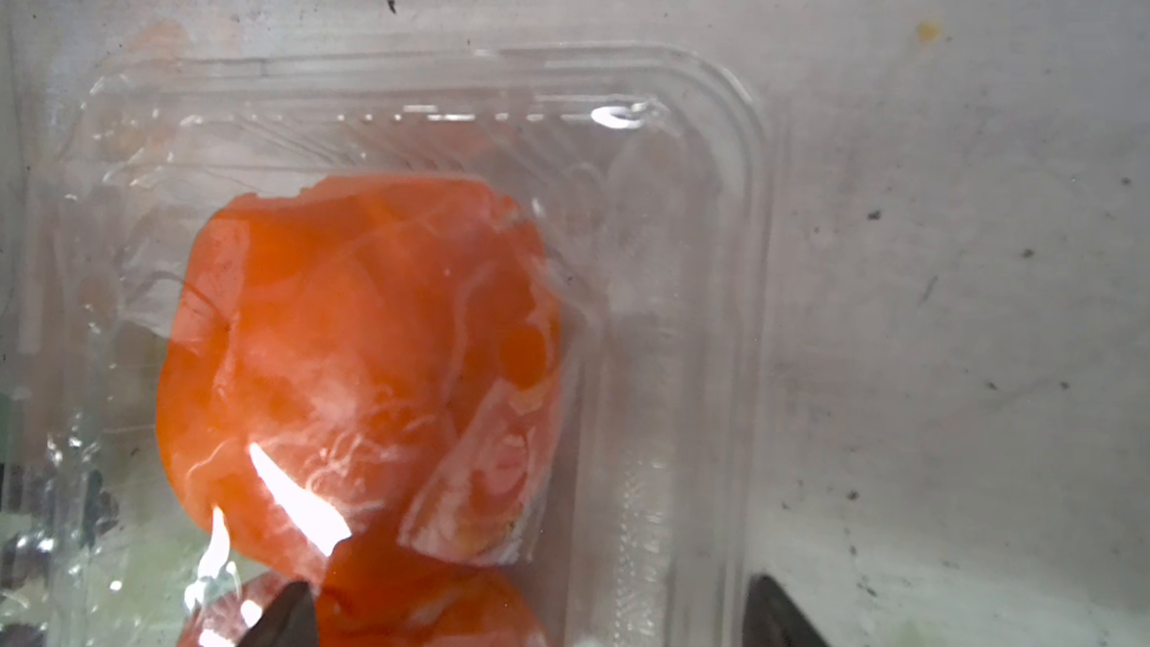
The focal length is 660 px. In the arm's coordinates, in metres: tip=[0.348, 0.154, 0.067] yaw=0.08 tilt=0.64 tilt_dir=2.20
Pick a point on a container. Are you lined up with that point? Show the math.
Container: at (642, 607)
Spot straight below the gripper: (625, 485)
Error right in the image ≈ 0.003 m
Error up in the image ≈ -0.025 m
Image right, in the arm's axes = (cos(yaw), sin(yaw)) = (cos(0.08), sin(0.08)) = (0.997, 0.080)
Image up, in the arm's axes = (-sin(yaw), cos(yaw)) = (-0.080, 0.997)
Move = error right · image right + error up · image up = 0.003 · (0.997, 0.080) + (-0.025) · (-0.080, 0.997) = (0.005, -0.025) m
Goal = tip + move = (0.348, 0.154) + (0.005, -0.025) = (0.353, 0.129) m
Length of the move = √(0.005² + (-0.025)²) = 0.025 m
Lined up (within 0.02 m)? 0.025 ≥ 0.02, so no
